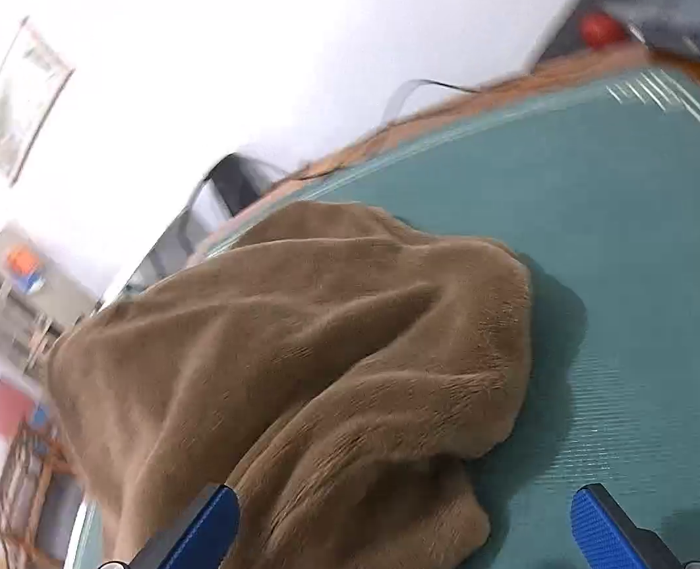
I'd like to know which is nearer the camera: the spot at pixel column 133, row 171 or the spot at pixel column 482, row 414.
Answer:
The spot at pixel column 482, row 414.
What is the depth value of the spot at pixel column 480, row 45 (centimeters)?
Answer:
132 cm.
need distance the spot at pixel column 187, row 546 to the spot at pixel column 482, row 414
I need it in centimeters.
Answer:
10 cm.
I need the actual distance from the spot at pixel column 314, row 35 to the spot at pixel column 320, row 29, not the on-screen one. I need it in centimeters.
Answer:
4 cm.
Which sits closer to the camera, the spot at pixel column 320, row 29 or the spot at pixel column 187, row 546, in this frame?
Answer:
The spot at pixel column 187, row 546.
What's the distance to the spot at pixel column 314, row 35 from the camera position (centimeters)?
Answer:
143 cm.
What is the depth value of the spot at pixel column 162, row 112 (centimeters)?
Answer:
173 cm.
What distance is there between the spot at pixel column 162, row 112 and the spot at pixel column 480, row 45 (centimeters)?
Answer:
145 cm.
